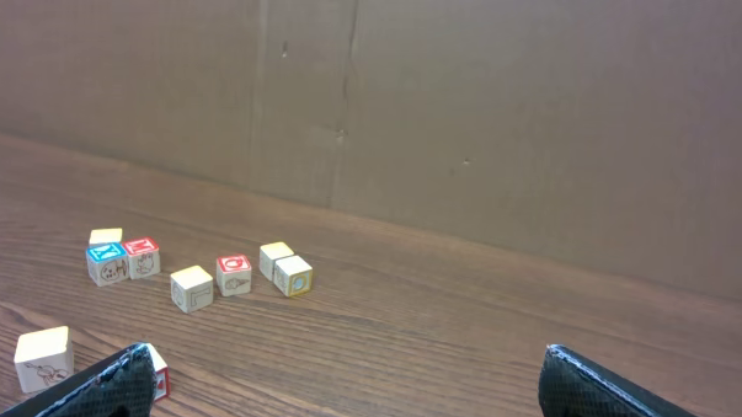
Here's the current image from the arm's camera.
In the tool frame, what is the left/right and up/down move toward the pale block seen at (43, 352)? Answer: You'd move 21.6 cm to the left and 13.2 cm down.
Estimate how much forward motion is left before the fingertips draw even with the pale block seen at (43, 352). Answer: 14.4 cm from the fingertips.
